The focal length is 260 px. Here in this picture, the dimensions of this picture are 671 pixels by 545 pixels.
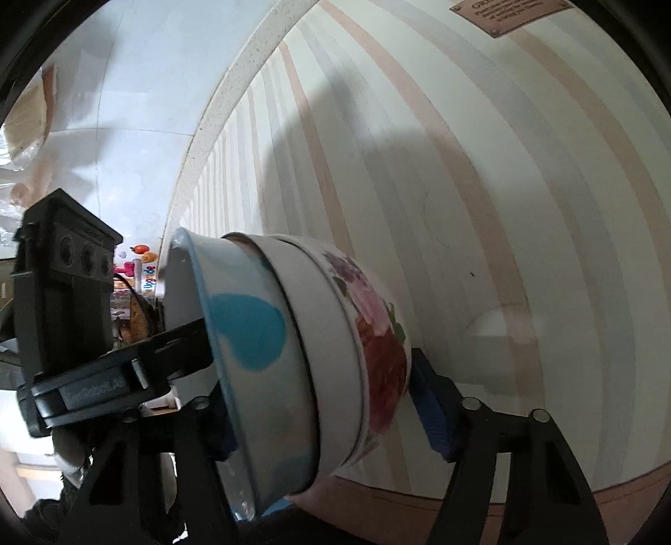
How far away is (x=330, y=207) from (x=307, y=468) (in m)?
0.141

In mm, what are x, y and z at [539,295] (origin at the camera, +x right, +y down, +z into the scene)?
(77, 4, 74)

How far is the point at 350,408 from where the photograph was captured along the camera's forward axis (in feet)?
0.238

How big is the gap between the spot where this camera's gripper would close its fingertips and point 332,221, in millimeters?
80

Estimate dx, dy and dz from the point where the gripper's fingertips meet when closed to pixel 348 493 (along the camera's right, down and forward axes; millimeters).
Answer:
(10, 128, 25)

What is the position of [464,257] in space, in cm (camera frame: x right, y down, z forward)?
(5.4, -1.2, 9.8)

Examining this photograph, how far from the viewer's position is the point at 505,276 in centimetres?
8.5

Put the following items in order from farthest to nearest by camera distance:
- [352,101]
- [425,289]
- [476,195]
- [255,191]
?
1. [255,191]
2. [352,101]
3. [425,289]
4. [476,195]

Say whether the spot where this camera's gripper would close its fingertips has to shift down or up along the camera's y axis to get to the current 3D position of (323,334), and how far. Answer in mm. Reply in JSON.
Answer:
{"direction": "up", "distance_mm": 22}

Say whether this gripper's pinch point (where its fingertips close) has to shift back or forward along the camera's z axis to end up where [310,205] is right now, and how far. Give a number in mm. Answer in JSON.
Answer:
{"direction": "forward", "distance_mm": 44}

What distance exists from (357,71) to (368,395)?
0.192m

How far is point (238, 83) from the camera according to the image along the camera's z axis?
26.3 centimetres

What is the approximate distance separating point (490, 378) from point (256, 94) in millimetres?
362

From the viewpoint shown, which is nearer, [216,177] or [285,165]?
[285,165]

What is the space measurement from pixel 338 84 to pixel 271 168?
0.099 metres

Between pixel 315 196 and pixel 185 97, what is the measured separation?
313 millimetres

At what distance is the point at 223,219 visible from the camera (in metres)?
0.310

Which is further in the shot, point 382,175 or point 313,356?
point 382,175

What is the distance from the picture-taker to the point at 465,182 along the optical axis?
0.310 ft

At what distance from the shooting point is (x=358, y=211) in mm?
141

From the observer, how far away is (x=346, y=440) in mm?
72

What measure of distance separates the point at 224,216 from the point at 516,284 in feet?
1.064

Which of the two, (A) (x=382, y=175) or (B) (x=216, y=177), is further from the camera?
(B) (x=216, y=177)

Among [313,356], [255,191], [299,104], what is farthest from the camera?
[255,191]

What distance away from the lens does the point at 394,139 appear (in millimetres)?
119

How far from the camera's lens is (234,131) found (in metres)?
0.298

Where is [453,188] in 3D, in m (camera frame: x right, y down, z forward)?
(0.052, -0.042, 0.099)
